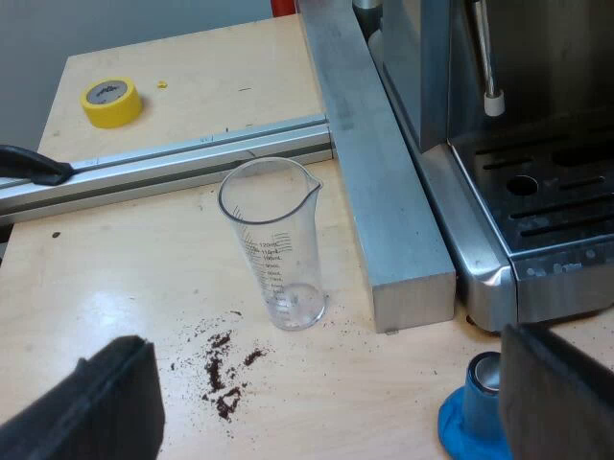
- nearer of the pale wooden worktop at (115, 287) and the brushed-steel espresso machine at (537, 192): brushed-steel espresso machine
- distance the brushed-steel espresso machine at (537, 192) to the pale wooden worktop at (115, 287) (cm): 30.3
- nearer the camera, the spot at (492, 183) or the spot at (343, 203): spot at (492, 183)
